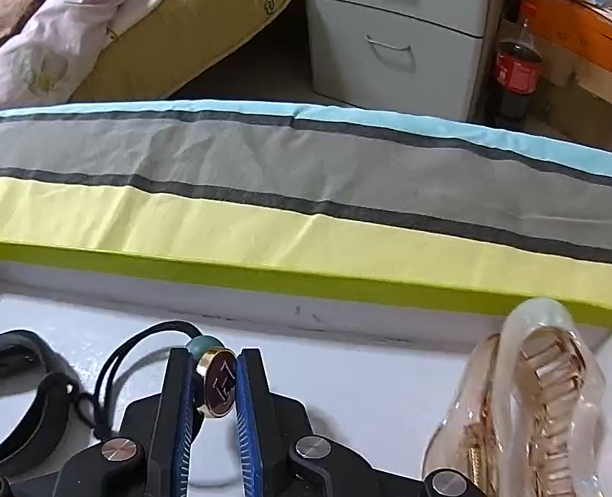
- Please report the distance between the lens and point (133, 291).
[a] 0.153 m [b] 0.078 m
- a
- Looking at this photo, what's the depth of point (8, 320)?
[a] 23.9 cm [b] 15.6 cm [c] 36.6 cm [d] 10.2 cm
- b
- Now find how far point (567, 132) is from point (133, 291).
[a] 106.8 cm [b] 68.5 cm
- a
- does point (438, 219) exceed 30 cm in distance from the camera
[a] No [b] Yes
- a
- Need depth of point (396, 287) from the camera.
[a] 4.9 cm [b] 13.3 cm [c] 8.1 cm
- b
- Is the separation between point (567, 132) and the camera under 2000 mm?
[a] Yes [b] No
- a
